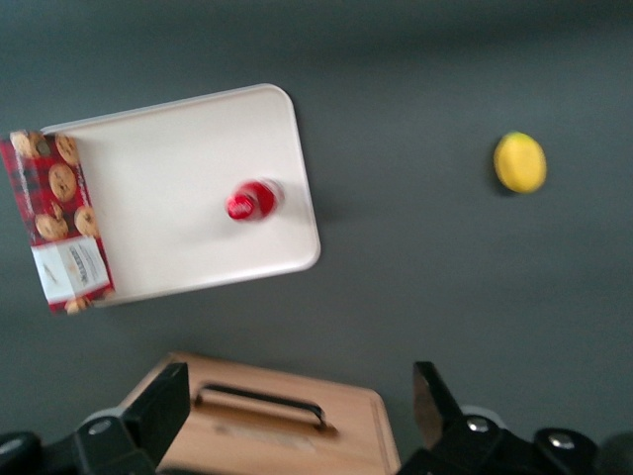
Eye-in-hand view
**What depth does the camera see the small red coke bottle seen at (253, 200) at in centimetres?**
43.6 cm

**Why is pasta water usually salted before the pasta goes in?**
Salting the water seasons the pasta as it cooks.

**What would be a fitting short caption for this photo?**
Robot gripper above a tabletop with assorted items

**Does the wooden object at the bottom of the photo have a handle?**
Yes, it has a dark handle.

**Which sits further from the lens, the spot at pixel (264, 230) or the spot seen at (267, 425)?**
the spot at pixel (264, 230)

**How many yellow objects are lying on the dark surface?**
There is one yellow object on the dark surface.

**what is distance between the cream-white tray seen at (167, 157) and the spot at pixel (589, 434)
Use centimetres.**
80.3 cm

